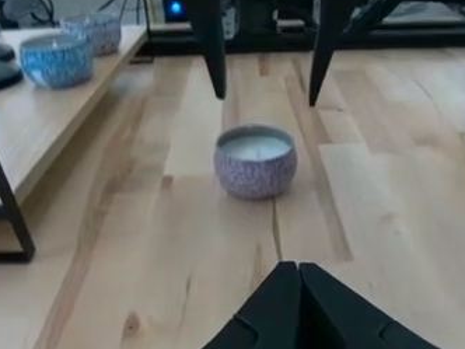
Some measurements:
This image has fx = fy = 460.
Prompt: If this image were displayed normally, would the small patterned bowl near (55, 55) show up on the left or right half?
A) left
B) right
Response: A)

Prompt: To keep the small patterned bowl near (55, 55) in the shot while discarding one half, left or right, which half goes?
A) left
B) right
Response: B)

